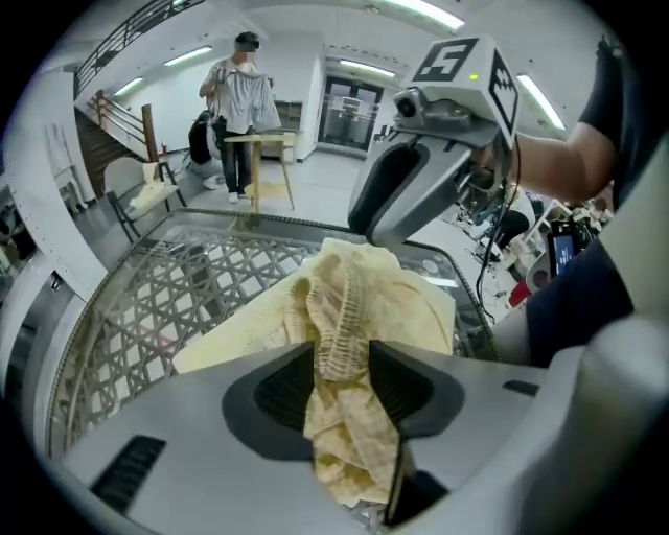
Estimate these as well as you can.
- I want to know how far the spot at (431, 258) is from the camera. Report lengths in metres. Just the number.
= 0.276
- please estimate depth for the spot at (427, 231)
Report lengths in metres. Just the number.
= 2.007
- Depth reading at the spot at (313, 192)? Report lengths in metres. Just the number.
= 2.103
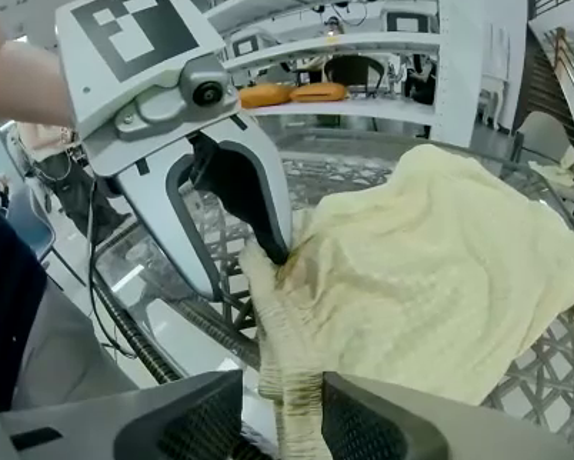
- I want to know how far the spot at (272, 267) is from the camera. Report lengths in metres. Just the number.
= 0.145
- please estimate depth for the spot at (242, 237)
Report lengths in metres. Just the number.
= 0.233
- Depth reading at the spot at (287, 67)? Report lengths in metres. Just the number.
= 1.833
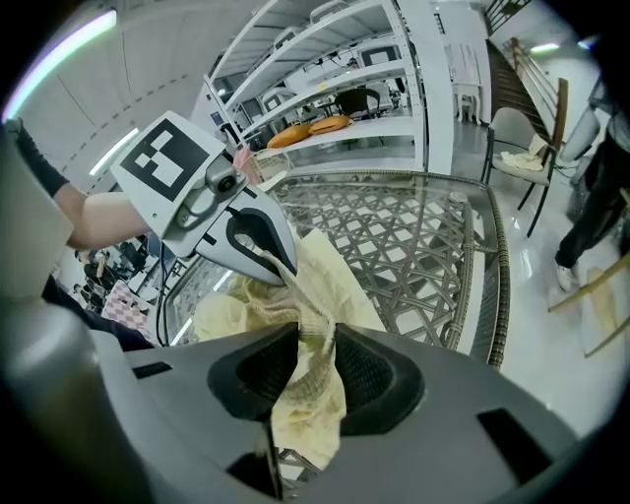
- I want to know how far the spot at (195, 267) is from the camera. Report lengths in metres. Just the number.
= 0.359
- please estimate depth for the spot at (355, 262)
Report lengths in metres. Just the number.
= 0.207
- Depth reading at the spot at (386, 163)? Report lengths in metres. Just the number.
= 1.226
